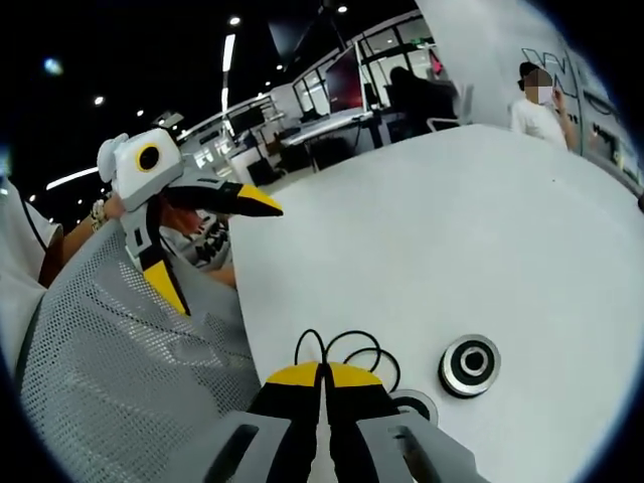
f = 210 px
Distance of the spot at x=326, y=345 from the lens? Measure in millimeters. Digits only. 163
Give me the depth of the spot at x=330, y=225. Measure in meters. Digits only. 0.301
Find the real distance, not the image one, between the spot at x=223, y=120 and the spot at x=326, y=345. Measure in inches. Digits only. 205.9
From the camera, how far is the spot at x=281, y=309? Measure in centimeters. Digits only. 20.7
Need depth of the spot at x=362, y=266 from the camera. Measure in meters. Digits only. 0.220
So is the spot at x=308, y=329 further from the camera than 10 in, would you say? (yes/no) no
